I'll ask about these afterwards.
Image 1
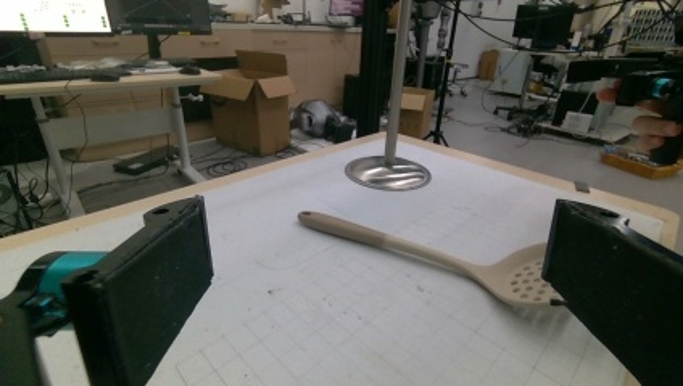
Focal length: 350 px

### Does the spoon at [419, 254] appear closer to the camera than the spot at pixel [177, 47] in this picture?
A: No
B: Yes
B

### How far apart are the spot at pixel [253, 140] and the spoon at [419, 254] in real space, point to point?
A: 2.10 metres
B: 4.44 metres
A

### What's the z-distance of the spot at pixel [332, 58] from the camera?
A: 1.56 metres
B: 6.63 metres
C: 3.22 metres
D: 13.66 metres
C

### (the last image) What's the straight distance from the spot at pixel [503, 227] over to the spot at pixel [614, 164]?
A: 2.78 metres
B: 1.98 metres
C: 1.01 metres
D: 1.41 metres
A

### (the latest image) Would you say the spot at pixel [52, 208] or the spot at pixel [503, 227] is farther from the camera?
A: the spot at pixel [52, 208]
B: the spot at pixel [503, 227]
A

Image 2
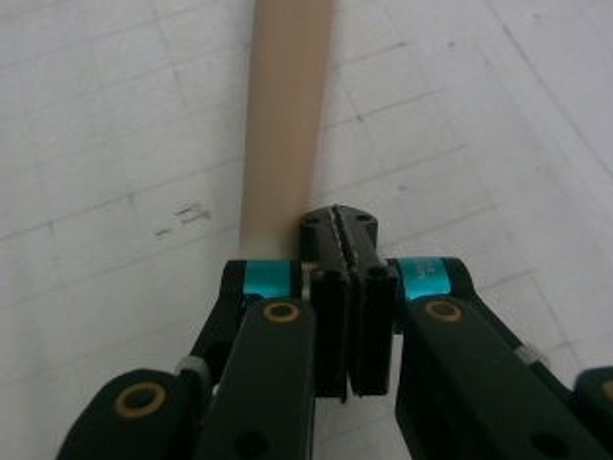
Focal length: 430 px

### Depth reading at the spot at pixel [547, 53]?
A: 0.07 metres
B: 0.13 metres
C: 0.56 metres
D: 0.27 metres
B

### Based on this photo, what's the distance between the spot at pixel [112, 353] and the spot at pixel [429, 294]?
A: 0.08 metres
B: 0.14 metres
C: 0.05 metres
A

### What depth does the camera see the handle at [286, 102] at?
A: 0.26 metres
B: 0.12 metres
B

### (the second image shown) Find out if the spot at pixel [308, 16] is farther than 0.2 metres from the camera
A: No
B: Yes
A

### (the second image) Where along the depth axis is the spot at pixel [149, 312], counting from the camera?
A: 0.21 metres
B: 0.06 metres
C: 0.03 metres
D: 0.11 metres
D

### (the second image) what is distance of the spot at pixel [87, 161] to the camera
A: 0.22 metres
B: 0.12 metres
B

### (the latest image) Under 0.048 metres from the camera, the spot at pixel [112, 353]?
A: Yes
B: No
B

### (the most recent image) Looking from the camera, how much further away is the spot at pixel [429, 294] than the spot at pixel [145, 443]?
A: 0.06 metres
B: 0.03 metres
B

